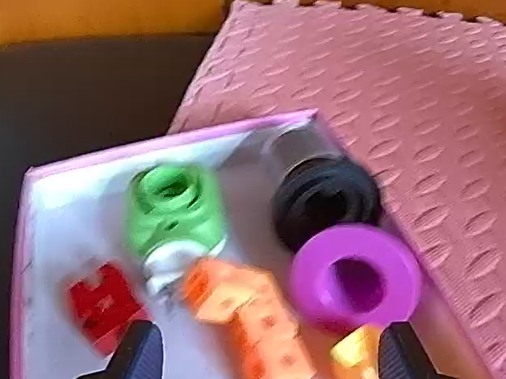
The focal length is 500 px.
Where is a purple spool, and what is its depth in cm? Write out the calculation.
Pixel: (354, 276)
Edges: (289, 290), (418, 263)
Size in pixels = √((418 − 289)² + (290 − 263)²) = 132 px
Actual size ≈ 6.0 cm
Depth = focal length × actual size / size in pixels = 500 × 6.0 / 132 = 22.7 cm
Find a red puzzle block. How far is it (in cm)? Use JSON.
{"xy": [103, 308], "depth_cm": 22.6}
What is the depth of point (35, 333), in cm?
22.4
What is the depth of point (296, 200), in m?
0.24
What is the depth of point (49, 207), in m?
0.29
